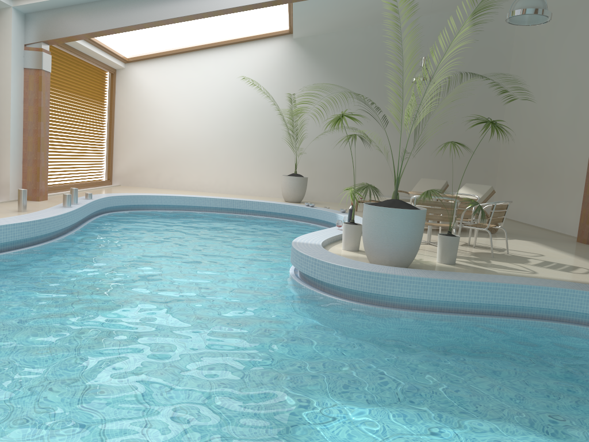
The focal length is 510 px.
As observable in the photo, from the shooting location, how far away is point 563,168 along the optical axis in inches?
405

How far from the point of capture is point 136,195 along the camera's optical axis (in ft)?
34.3

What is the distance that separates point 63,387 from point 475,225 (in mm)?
5696

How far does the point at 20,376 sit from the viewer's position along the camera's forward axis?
111 inches

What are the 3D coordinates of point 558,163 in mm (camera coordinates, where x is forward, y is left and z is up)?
(10504, -5431, 1179)

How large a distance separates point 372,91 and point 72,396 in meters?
12.0

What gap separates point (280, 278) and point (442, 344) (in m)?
2.15

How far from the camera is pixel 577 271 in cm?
605

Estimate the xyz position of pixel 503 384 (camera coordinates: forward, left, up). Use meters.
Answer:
(3.22, -1.31, -1.03)

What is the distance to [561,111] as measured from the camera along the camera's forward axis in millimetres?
10526

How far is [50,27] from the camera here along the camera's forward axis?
8.36 meters

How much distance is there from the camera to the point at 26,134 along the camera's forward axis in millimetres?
8560

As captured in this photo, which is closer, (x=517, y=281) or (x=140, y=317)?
(x=140, y=317)

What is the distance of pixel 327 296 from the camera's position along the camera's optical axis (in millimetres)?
5006

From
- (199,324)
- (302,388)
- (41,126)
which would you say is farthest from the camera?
(41,126)

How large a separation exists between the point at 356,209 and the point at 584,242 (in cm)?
455

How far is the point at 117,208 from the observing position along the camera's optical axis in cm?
1018

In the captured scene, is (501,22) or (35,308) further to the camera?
(501,22)

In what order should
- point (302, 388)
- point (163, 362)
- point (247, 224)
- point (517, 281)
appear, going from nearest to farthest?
point (302, 388)
point (163, 362)
point (517, 281)
point (247, 224)

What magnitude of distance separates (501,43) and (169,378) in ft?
43.1

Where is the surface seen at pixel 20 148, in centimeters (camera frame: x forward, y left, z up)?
(852, 458, 121)

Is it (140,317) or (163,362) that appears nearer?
(163,362)

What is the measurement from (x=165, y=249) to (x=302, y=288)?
7.68 ft
